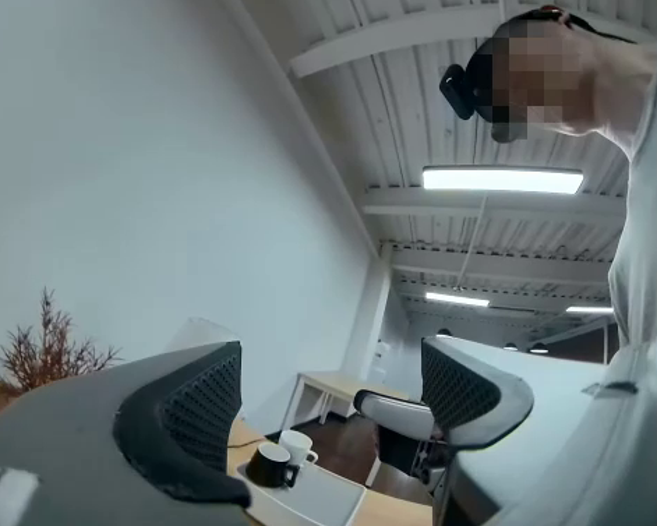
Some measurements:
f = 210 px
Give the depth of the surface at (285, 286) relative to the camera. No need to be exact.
~1.6 metres
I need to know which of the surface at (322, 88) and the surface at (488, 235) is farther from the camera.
the surface at (488, 235)
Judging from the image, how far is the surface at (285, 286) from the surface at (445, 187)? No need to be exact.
~1.4 metres
